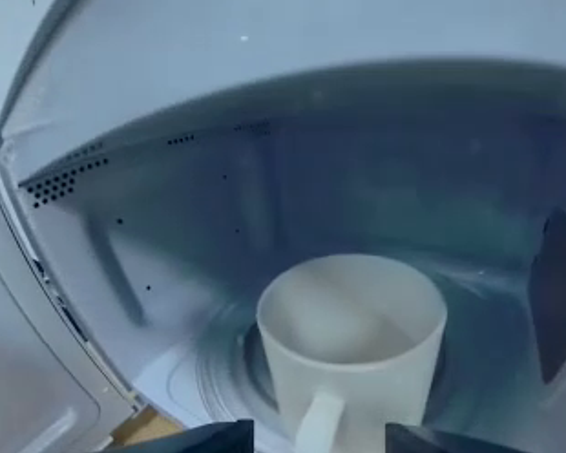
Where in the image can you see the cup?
(351, 338)

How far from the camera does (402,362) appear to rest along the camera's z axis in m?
0.080

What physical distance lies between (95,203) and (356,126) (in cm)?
24.5

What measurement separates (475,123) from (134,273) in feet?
1.069

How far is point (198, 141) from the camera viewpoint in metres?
0.263

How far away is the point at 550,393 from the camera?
0.254 ft

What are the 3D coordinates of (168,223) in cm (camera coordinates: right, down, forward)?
(-10.4, -0.5, 25.2)

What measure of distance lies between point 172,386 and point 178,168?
0.187m

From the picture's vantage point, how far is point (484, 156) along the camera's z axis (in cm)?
21.8

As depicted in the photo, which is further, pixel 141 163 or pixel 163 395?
pixel 141 163

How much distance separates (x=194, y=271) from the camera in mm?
277

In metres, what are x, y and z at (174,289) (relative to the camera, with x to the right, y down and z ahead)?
(-0.106, 0.058, 0.259)

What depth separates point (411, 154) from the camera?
0.261 metres

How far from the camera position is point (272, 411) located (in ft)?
0.535

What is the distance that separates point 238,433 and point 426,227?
27.3cm

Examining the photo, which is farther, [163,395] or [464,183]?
[464,183]

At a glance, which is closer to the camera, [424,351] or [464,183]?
[424,351]

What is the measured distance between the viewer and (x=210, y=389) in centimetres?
18.7
